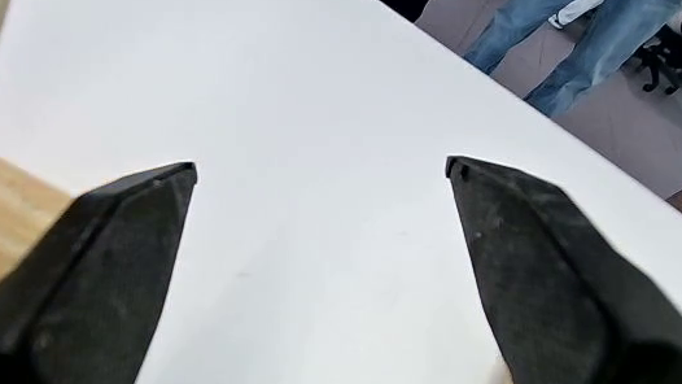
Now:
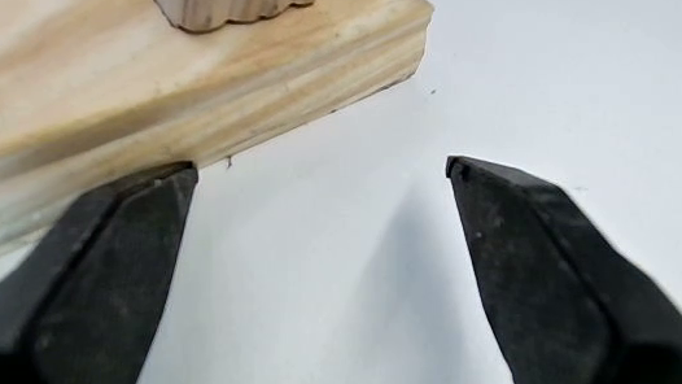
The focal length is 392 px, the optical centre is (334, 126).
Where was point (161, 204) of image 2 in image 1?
on the gripper
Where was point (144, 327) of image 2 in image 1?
on the gripper
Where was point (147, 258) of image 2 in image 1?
on the gripper
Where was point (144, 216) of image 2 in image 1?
on the gripper
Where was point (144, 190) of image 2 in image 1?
on the gripper
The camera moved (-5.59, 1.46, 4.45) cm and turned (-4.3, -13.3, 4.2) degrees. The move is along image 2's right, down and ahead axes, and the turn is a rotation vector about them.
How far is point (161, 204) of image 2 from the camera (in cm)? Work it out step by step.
Match in image 1: it moves with the camera, so can't triangulate
Depth by eye ~ 8.0 cm
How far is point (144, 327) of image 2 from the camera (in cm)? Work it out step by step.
Match in image 1: it moves with the camera, so can't triangulate
Depth by eye ~ 7.3 cm
